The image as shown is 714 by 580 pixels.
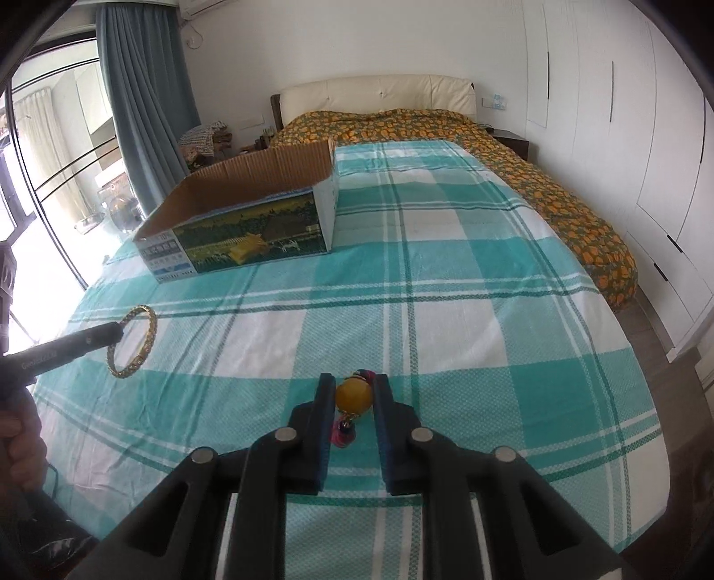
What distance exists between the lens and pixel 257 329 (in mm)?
251

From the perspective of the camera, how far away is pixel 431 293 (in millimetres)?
253

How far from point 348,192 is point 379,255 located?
0.185 m

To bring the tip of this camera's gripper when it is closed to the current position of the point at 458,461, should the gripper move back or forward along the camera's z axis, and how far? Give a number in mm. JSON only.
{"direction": "back", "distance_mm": 66}

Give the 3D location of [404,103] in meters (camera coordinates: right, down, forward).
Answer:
(0.423, -1.661, 1.731)

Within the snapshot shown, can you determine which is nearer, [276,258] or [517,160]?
[276,258]

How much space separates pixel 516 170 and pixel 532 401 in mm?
1435

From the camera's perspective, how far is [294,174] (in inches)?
16.55

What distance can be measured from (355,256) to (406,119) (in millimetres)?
2021

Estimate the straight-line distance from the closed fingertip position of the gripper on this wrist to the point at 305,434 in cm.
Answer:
5.4

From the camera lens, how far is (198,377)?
219 millimetres

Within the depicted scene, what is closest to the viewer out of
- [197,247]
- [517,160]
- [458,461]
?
[458,461]

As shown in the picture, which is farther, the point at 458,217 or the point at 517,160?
the point at 517,160

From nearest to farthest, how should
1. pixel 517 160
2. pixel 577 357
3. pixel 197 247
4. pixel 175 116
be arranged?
pixel 577 357 → pixel 197 247 → pixel 517 160 → pixel 175 116

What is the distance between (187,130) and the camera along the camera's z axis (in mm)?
1827

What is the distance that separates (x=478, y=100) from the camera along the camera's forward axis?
5.757 ft

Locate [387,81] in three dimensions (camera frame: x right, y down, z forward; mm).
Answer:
(280, -1815, 1623)

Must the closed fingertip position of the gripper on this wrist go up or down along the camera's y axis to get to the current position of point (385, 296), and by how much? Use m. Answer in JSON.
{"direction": "up", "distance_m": 0.048}

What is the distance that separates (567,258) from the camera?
0.827 ft

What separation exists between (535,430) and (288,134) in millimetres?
2238

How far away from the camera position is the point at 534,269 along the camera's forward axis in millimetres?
253

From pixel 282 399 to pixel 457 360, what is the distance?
13.9 centimetres

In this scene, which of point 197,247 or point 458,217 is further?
point 458,217

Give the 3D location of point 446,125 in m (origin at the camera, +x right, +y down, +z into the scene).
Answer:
(0.725, -1.402, 1.665)

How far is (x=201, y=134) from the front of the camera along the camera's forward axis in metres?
1.768

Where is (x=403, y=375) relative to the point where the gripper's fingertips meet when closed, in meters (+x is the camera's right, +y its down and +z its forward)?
(0.037, 0.014, 0.071)

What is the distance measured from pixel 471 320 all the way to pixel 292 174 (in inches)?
14.56
